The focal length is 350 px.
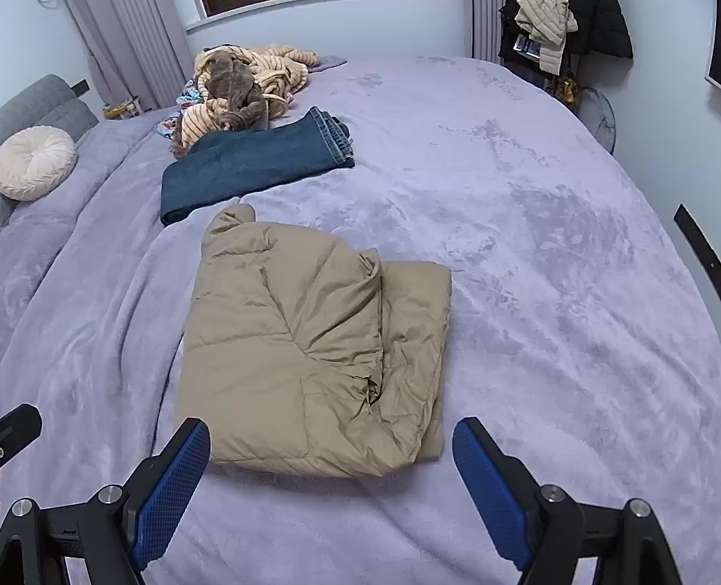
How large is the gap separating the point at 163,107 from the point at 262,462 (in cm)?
223.8

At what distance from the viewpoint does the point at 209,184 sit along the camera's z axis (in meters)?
0.682

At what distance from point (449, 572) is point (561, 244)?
0.503m

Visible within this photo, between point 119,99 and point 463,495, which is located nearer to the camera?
point 463,495

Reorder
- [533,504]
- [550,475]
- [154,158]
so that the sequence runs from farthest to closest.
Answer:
1. [154,158]
2. [550,475]
3. [533,504]

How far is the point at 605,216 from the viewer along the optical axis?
1.747 ft

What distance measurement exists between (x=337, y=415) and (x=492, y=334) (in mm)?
242

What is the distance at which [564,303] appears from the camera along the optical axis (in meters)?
0.440

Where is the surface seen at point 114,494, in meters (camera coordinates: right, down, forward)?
(-0.062, 0.050, 0.060)

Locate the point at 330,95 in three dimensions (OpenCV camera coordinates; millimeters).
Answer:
(-80, -635, 985)

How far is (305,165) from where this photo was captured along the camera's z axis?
0.686 meters

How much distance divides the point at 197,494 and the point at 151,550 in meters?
0.347

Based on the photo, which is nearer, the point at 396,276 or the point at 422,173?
the point at 396,276

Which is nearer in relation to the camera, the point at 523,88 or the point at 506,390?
the point at 506,390

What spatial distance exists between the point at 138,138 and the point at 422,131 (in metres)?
1.115

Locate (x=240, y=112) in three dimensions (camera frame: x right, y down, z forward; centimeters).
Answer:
(-28.8, -46.6, 75.8)

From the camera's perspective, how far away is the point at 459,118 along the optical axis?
831mm

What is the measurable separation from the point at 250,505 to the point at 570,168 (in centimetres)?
85.9

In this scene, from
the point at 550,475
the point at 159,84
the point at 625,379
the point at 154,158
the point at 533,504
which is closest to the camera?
the point at 533,504

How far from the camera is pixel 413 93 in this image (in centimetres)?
95.4

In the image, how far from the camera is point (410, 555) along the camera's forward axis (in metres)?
0.268

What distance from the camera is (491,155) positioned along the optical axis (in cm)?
70.7

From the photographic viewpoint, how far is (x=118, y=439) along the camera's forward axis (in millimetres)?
357
